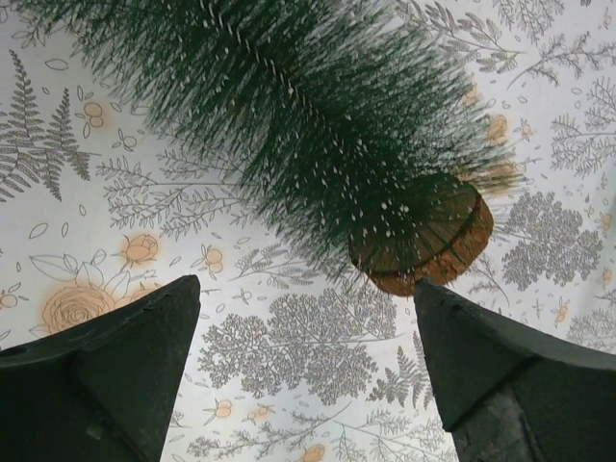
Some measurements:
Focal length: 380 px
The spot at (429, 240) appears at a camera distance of 8 inches.
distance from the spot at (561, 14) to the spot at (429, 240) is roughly 9 inches
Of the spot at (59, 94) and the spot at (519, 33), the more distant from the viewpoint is the spot at (519, 33).
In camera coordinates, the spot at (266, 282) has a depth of 10 inches.
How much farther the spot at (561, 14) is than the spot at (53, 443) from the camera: 9 inches.
